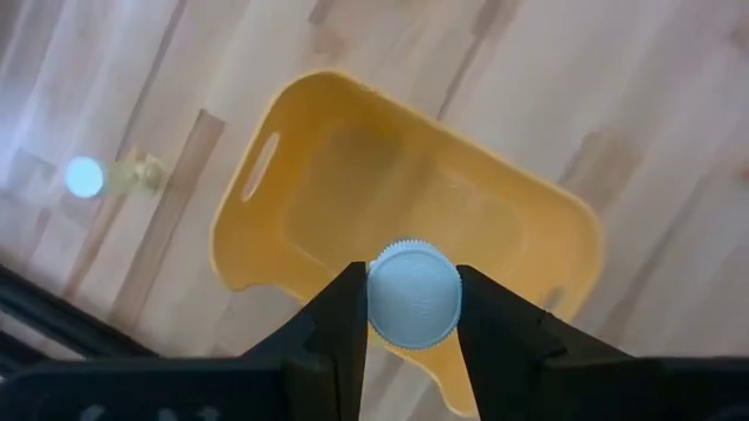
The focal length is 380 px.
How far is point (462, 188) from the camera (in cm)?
28.0
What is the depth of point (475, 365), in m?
0.088
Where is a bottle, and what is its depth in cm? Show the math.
Position in the image: (412, 296)
Edges: (414, 240), (414, 350)
Size in the image = 350 - 240 = 110 px
Real size ≈ 2.8 cm
Depth = focal length * real size / size in the image = 380 * 2.8 / 110 = 9.7 cm
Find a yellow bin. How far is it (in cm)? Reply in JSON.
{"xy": [350, 186], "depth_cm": 28.6}
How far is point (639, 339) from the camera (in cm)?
28.7
